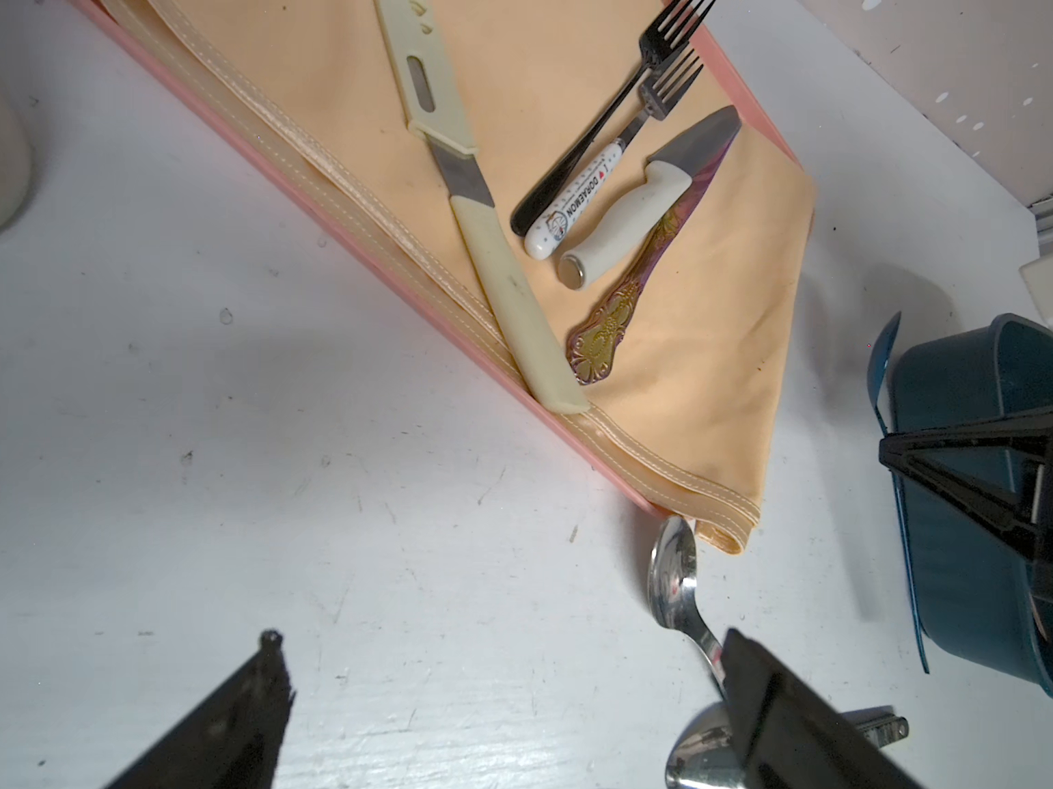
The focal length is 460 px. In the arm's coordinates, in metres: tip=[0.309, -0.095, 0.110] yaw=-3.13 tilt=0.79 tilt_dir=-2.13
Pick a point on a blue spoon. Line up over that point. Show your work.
Blue spoon: at (881, 351)
Where the gripper would land: (389, 580)
Error right in the image ≈ 0.383 m
Error up in the image ≈ 0.131 m
Image right, in the arm's axes = (cos(yaw), sin(yaw)) = (cos(-3.13), sin(-3.13)) = (-1.000, -0.012)
Image up, in the arm's axes = (-sin(yaw), cos(yaw)) = (0.012, -1.000)
Move = error right · image right + error up · image up = 0.383 · (-1.000, -0.012) + 0.131 · (0.012, -1.000) = (-0.381, -0.136) m
Goal = tip + move = (0.309, -0.095) + (-0.381, -0.136) = (-0.072, -0.231) m
Distance to move = √((-0.381)² + (-0.136)²) = 0.405 m
Lined up before the move (within 0.02 m)? 0.405 ≥ 0.02, so no
